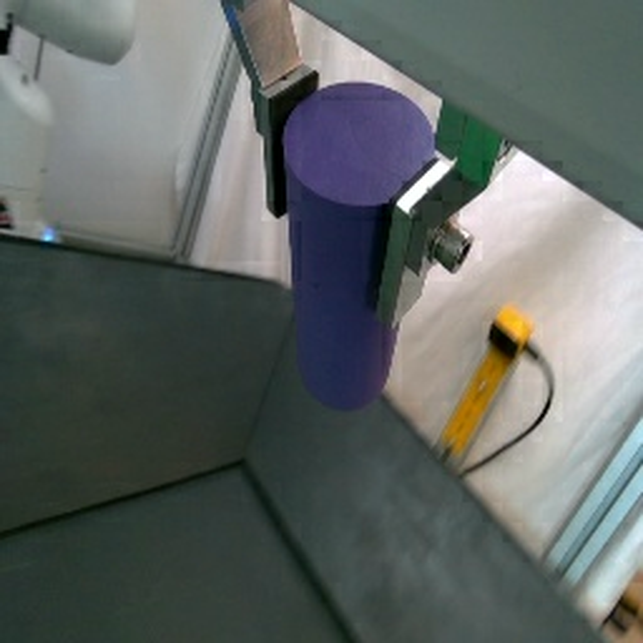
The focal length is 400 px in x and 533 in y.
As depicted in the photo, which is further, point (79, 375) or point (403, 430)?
point (403, 430)

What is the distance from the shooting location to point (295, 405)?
1.966ft

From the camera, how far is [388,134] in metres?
0.133

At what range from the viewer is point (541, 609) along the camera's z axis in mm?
442

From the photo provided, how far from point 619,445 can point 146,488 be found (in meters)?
0.572

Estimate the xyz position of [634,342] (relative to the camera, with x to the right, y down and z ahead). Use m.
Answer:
(0.400, 0.017, 0.487)

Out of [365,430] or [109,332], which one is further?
[365,430]

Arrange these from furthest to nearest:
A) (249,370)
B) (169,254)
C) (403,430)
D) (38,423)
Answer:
(169,254) > (249,370) > (403,430) > (38,423)

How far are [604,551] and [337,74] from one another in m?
0.704

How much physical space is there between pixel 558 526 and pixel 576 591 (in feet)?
0.204

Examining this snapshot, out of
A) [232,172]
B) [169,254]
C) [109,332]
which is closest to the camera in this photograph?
[109,332]

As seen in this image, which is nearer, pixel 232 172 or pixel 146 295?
pixel 146 295

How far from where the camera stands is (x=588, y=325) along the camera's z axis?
51.3 centimetres

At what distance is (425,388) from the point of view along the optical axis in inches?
25.06

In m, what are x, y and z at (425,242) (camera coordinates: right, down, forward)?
(0.033, -0.018, 0.116)

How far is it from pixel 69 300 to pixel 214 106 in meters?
0.627

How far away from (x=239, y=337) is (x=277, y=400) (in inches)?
3.66

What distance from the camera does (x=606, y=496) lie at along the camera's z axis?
1.553ft

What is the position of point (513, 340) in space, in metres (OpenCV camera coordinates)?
(0.257, 0.015, 0.504)

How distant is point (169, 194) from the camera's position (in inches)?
39.61

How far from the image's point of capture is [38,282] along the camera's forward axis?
396mm

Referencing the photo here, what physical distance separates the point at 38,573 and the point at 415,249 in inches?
16.05

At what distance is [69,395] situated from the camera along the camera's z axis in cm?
40.6
